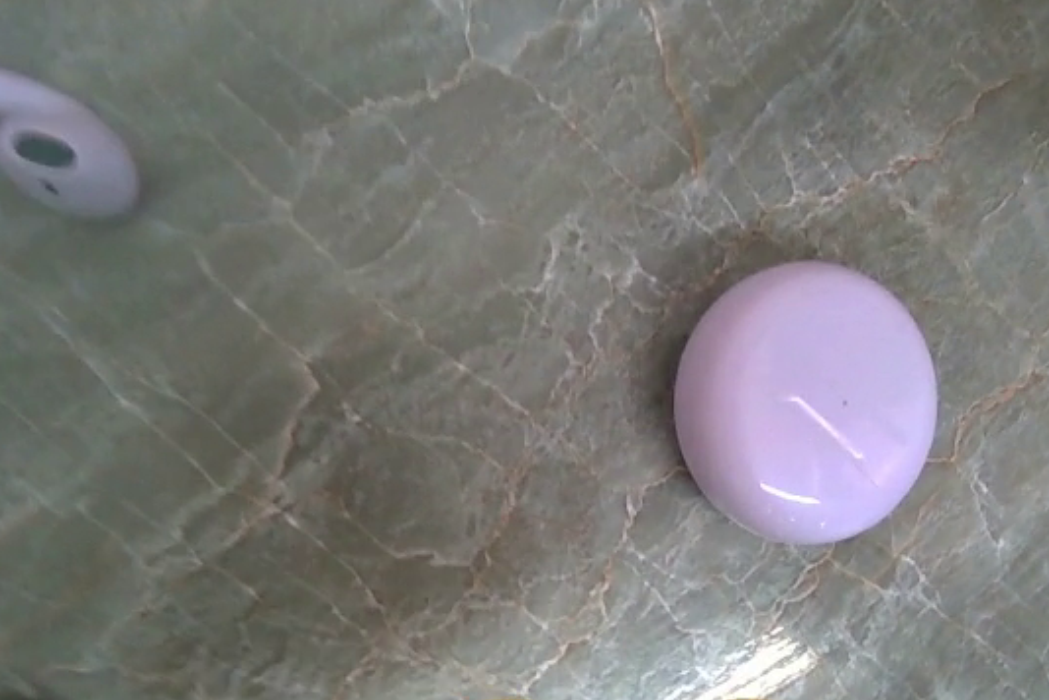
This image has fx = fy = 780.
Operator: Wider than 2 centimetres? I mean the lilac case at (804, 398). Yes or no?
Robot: Yes
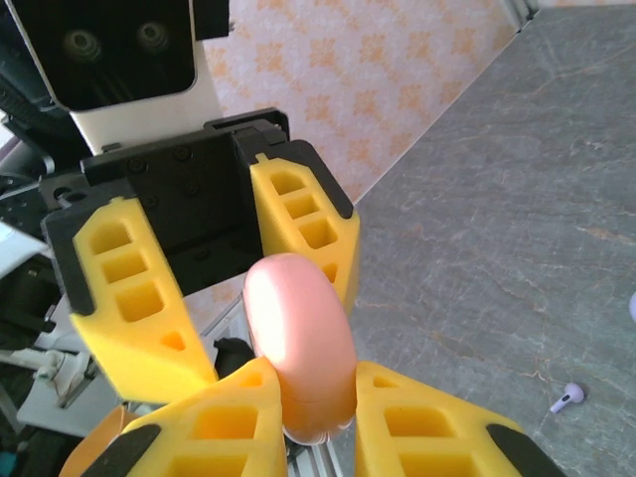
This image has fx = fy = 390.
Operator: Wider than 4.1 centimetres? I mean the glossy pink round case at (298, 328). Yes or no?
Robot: No
